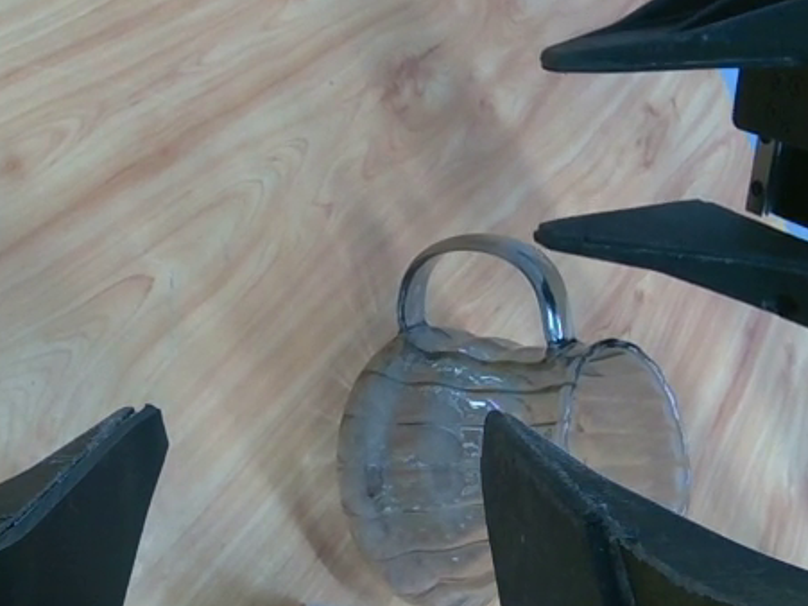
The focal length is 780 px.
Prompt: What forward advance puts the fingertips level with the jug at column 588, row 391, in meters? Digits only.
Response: 0.061

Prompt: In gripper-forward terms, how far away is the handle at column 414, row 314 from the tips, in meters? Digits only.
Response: 0.122

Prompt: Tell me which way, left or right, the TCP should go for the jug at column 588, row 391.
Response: right

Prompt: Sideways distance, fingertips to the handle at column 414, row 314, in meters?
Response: right 0.039

